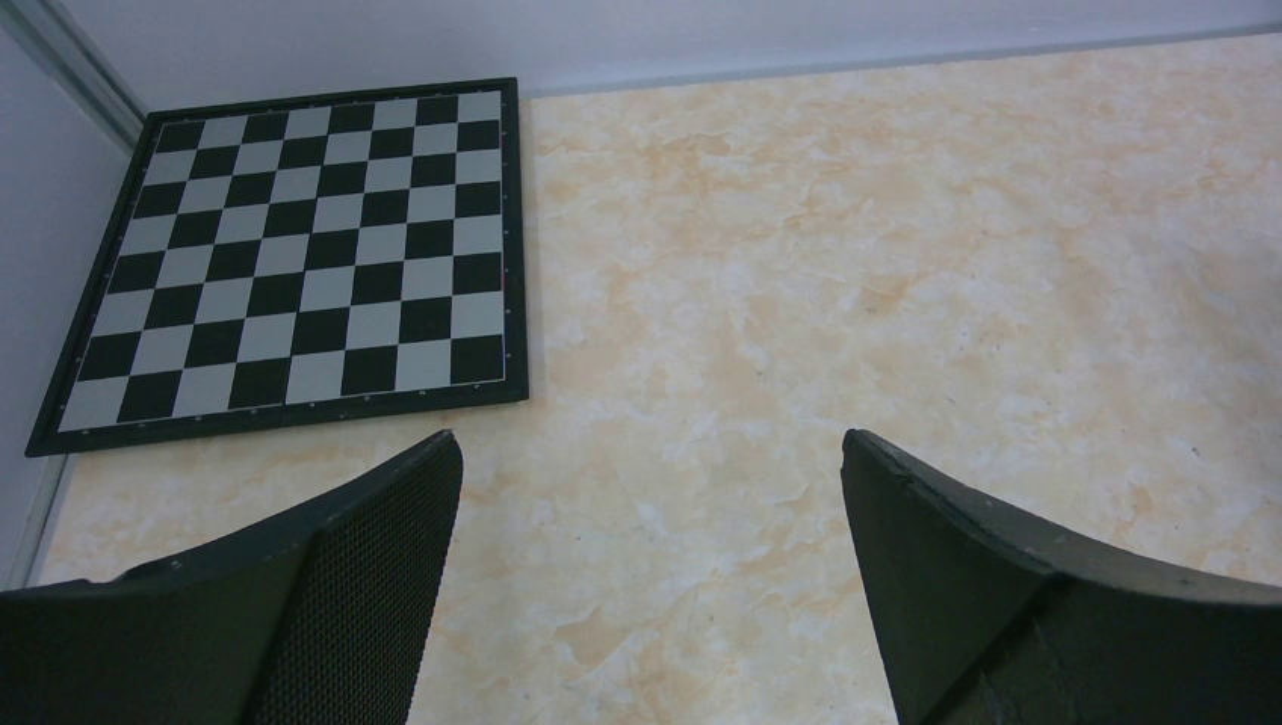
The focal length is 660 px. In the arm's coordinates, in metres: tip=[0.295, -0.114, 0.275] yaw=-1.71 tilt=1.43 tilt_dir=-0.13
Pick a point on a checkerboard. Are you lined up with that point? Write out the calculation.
Checkerboard: pixel (304, 295)
Spot straight below the gripper: (650, 639)
Error right in the image ≈ -0.247 m
Error up in the image ≈ 0.221 m
Image right, in the arm's axes = (cos(yaw), sin(yaw)) = (cos(-1.71), sin(-1.71)) = (-0.139, -0.990)
Image up, in the arm's axes = (-sin(yaw), cos(yaw)) = (0.990, -0.139)
Move = error right · image right + error up · image up = -0.247 · (-0.139, -0.990) + 0.221 · (0.990, -0.139) = (0.253, 0.214) m
Goal = tip + move = (0.295, -0.114) + (0.253, 0.214) = (0.548, 0.100) m
Length of the move = √(0.253² + 0.214²) = 0.331 m
Lined up (within 0.02 m)? 0.331 ≥ 0.02, so no
